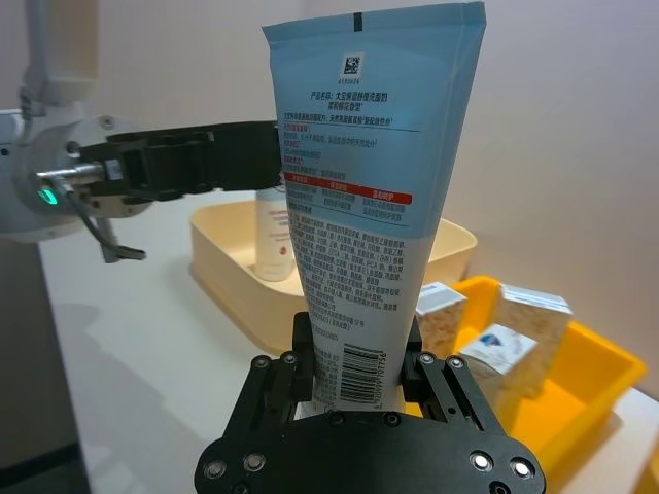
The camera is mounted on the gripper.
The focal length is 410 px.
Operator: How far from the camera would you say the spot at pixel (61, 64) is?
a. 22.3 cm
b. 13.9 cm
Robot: a
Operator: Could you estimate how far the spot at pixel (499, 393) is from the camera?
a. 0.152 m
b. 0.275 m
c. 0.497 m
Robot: b
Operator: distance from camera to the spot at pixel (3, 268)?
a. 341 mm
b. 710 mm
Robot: b
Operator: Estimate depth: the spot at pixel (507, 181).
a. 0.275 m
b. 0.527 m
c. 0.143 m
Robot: b
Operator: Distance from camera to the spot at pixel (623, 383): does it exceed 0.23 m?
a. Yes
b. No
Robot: a
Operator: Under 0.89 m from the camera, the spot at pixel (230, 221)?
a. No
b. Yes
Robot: b
